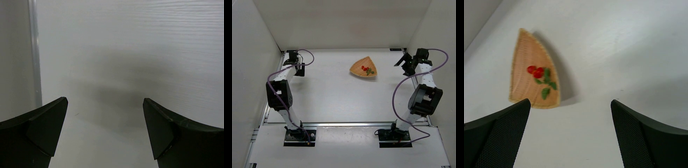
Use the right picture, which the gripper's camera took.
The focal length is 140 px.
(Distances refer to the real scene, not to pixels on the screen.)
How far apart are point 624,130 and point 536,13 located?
0.38 metres

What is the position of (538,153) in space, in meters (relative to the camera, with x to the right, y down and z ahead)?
(-0.139, 0.246, 0.500)

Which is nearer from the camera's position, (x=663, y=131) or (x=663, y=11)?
(x=663, y=131)

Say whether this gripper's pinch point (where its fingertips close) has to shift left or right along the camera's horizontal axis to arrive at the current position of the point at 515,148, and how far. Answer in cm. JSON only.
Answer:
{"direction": "left", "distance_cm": 4.5}

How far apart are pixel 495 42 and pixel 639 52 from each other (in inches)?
18.42

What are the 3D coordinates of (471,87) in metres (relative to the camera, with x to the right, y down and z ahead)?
(-0.499, 0.007, 0.643)

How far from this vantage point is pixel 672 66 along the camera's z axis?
248 millimetres

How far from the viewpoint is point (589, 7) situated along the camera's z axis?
0.30 meters

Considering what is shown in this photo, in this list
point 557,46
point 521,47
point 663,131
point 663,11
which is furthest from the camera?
point 521,47

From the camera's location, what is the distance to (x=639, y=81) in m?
0.28

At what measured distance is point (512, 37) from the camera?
43.2 cm

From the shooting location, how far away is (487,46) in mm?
506

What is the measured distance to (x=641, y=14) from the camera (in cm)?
25.4

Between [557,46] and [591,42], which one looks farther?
[557,46]

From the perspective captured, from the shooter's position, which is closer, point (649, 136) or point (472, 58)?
point (649, 136)

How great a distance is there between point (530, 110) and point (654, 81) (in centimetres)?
37.7

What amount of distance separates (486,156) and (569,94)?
299 millimetres

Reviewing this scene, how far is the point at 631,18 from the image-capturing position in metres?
0.26

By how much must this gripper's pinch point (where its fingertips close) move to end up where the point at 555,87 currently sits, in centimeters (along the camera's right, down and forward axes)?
(-4.1, -1.3, 17.4)

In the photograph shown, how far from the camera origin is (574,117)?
382mm

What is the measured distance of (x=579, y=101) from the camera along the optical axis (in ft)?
1.19

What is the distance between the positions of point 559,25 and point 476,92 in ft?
1.77

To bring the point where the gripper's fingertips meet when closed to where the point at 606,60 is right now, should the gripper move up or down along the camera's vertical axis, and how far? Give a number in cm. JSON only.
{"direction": "up", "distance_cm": 7.3}

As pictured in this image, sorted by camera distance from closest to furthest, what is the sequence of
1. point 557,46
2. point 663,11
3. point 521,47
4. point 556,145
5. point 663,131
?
point 663,131 < point 663,11 < point 557,46 < point 521,47 < point 556,145

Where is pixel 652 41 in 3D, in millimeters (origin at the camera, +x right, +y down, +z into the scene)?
(143, -83, 255)

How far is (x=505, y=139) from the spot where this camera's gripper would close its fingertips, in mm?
72

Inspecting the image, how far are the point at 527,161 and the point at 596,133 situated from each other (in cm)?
36.8
